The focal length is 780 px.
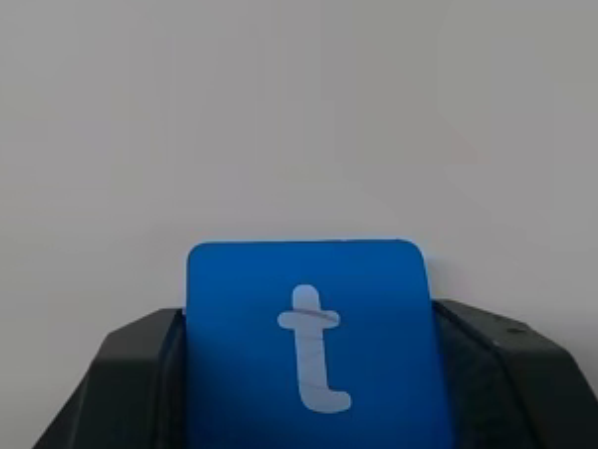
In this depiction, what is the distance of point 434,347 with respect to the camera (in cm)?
9.5

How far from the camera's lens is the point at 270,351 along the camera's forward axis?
3.68 inches

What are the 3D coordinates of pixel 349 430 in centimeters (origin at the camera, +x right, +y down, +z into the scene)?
(0.6, 2.3, 8.9)

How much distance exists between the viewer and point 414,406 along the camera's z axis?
0.298ft

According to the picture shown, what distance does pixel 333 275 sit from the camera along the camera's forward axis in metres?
0.100

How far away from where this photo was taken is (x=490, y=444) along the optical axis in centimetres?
7.7

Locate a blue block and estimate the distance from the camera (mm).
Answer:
(311, 360), 93 mm

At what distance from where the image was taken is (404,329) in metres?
0.096

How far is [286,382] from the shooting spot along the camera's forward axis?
9.1 cm

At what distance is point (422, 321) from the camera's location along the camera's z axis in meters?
0.097

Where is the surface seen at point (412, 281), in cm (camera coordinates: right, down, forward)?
(1.4, 0.7, 10.0)
